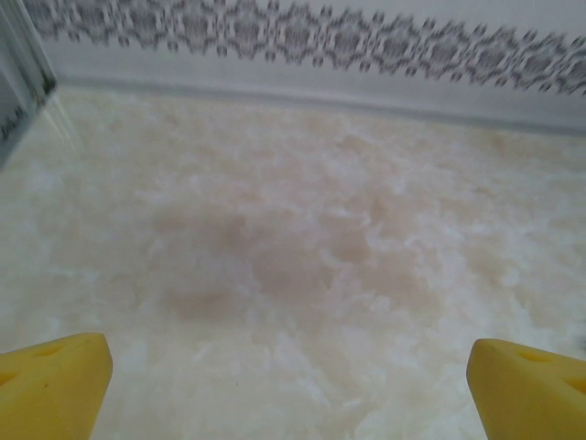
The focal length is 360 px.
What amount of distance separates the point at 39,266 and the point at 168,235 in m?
0.108

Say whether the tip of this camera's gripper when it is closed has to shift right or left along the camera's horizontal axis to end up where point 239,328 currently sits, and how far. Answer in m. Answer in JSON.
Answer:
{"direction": "left", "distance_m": 0.039}

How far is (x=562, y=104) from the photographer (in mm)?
481

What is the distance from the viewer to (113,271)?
30.6cm

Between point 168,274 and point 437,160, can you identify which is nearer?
point 168,274

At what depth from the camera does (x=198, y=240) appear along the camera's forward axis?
1.088 ft

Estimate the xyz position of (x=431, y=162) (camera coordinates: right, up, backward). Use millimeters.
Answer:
(170, 71, -421)

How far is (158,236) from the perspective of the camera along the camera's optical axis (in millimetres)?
331

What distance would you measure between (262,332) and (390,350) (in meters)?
0.104

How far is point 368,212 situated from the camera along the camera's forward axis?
1.209 feet

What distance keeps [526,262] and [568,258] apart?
4.7cm

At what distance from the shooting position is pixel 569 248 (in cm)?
36.4

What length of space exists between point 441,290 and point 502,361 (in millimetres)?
262

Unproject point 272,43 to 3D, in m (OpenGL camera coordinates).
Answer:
(-0.018, 0.217, -0.434)

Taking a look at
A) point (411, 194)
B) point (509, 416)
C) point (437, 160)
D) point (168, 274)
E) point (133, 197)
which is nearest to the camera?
point (509, 416)

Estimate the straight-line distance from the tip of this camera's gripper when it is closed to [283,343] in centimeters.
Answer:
20.0

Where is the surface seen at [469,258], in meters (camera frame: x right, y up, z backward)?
(0.177, -0.034, -0.347)

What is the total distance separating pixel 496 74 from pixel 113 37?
1.578 ft

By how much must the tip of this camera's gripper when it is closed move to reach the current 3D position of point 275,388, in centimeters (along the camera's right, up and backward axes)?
(-0.9, -8.7, -17.0)

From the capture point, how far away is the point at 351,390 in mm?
268

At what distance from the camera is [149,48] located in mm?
443

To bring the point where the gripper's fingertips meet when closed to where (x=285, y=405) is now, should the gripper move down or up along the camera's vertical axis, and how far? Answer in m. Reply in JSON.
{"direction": "down", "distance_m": 0.097}

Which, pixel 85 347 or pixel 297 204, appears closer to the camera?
pixel 85 347

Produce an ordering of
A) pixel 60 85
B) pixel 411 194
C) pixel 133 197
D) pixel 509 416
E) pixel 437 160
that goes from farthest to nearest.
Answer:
pixel 60 85 > pixel 437 160 > pixel 411 194 > pixel 133 197 > pixel 509 416

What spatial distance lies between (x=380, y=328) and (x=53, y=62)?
0.508m

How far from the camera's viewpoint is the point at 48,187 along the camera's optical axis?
0.352 meters
